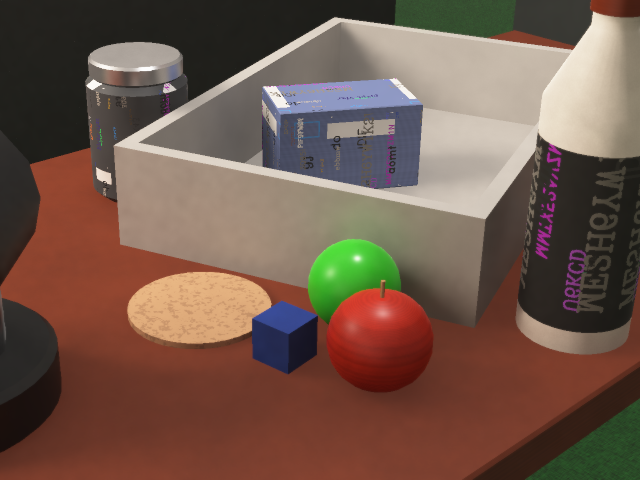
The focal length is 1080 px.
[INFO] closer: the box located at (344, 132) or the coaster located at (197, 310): The coaster
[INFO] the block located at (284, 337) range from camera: 60.9 cm
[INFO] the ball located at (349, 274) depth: 62.9 cm
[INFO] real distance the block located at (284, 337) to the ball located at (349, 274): 5.5 cm
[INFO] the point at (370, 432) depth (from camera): 57.1 cm
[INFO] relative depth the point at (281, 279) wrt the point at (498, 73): -26.8 cm
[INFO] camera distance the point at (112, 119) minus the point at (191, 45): -43.9 cm
